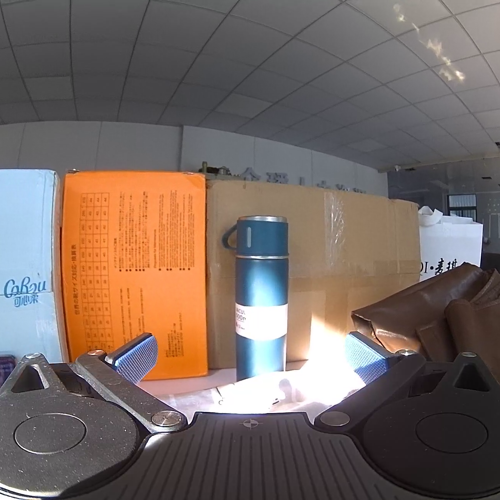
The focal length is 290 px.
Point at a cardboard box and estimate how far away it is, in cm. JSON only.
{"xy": [354, 247], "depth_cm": 45.5}
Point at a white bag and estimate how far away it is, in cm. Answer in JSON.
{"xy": [450, 242], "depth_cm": 54.2}
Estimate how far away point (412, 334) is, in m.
0.279
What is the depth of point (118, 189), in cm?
33.4
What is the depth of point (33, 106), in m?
2.364
